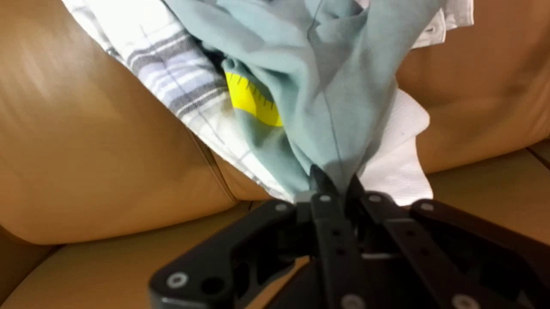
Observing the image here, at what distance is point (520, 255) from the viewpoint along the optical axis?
0.309 ft

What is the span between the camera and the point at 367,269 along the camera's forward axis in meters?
0.088

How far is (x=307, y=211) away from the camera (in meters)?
0.127

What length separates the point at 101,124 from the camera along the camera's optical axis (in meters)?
0.542

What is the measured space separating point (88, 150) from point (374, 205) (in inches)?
23.08

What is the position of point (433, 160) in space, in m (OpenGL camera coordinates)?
(0.274, -0.009, -0.550)

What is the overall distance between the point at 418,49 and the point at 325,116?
0.355 m

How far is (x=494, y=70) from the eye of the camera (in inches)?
17.86

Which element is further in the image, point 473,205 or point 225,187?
point 225,187

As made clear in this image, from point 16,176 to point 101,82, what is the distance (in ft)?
0.953

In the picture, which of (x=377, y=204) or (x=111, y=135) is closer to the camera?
(x=377, y=204)

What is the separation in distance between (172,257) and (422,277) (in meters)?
0.653

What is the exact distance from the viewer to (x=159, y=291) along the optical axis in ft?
0.261

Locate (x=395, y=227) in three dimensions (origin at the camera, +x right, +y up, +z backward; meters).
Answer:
(0.038, -0.023, -0.101)

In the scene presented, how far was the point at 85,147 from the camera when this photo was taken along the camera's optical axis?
0.567 meters

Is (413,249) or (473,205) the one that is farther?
(473,205)

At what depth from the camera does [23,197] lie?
0.645 metres
